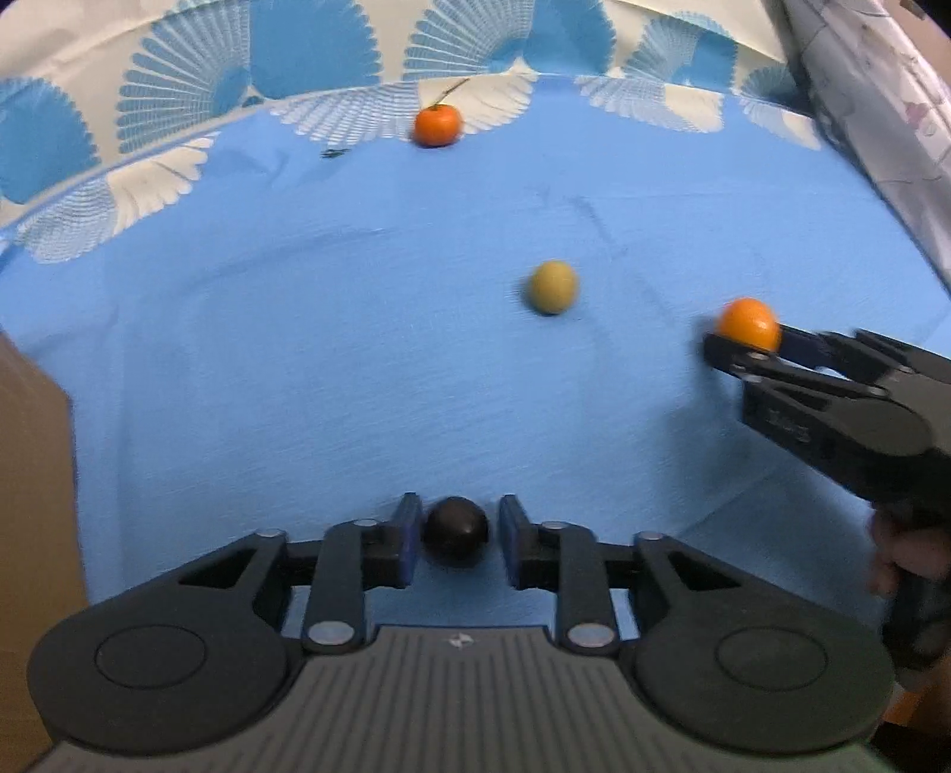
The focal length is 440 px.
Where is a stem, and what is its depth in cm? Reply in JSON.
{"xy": [452, 89], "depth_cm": 34.8}
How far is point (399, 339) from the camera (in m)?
0.21
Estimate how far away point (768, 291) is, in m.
0.25
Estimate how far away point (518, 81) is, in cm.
35.2
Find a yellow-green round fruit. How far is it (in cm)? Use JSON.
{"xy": [553, 287], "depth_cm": 21.8}
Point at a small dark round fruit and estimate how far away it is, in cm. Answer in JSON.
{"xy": [455, 531], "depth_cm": 15.0}
